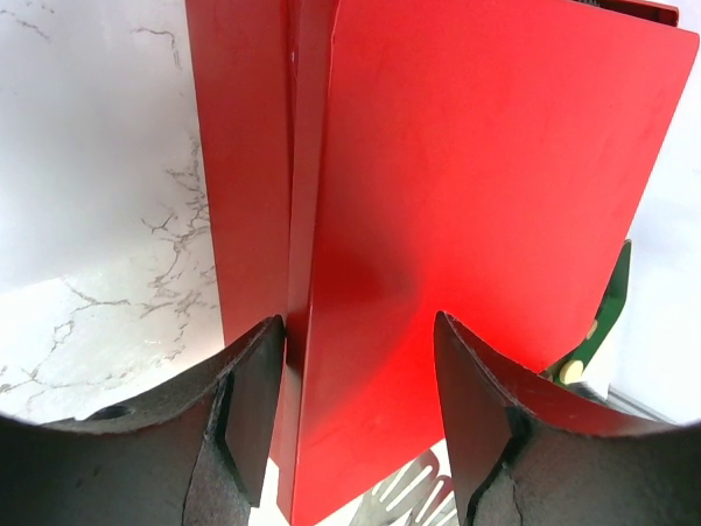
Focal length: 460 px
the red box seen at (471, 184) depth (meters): 0.152
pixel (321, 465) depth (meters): 0.173
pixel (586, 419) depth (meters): 0.067
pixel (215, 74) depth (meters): 0.136
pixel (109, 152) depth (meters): 0.143
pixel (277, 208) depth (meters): 0.128
